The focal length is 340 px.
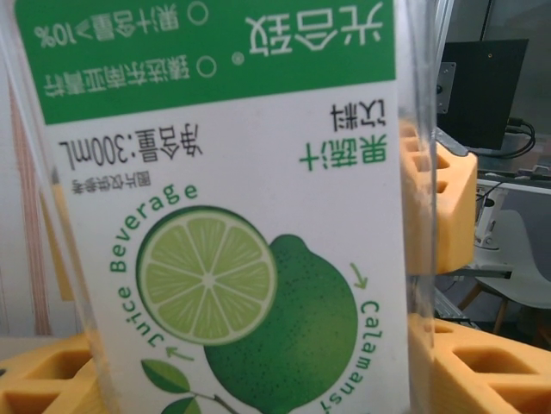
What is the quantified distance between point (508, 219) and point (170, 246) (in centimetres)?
213.0

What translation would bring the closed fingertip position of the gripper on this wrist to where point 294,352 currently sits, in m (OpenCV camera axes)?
(0.003, -0.010, -0.038)

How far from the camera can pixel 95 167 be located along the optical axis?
0.159ft

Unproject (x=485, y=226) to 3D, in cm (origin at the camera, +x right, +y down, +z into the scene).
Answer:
(68.3, 6.9, 106.2)

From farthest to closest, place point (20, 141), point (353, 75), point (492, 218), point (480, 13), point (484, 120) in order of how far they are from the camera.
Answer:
point (480, 13)
point (492, 218)
point (484, 120)
point (20, 141)
point (353, 75)

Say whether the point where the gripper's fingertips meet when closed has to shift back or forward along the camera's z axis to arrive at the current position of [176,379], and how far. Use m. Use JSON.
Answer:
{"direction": "back", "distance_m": 0.037}

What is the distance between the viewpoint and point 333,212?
0.165 ft

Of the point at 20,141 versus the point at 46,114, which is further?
the point at 20,141

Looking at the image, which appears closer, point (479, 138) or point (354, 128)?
point (354, 128)

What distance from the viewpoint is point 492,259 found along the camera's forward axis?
1142mm

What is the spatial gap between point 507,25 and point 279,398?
8.048 ft

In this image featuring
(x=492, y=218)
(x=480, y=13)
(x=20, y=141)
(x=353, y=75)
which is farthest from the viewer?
(x=480, y=13)

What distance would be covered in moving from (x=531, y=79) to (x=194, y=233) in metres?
2.526

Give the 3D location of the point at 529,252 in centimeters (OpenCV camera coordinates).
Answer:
(139.3, 25.6, 179.2)

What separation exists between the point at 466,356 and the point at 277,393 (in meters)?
0.042

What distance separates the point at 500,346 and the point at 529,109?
8.166 ft

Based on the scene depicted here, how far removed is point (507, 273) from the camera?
45.49 inches

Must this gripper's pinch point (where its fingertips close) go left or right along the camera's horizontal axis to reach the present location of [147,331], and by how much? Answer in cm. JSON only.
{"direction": "left", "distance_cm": 2.1}

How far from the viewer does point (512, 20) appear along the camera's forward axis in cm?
184.8

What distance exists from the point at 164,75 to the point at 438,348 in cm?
7.1

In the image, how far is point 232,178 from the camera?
4.9cm

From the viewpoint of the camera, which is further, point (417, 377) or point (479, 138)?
point (479, 138)

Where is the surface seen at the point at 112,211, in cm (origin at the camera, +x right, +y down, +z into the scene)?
(-2.4, 0.1, 5.0)

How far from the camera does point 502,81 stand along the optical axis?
685 mm

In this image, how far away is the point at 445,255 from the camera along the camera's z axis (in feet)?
0.253

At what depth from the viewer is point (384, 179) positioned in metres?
0.049

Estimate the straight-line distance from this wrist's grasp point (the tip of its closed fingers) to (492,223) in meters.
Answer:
1.187
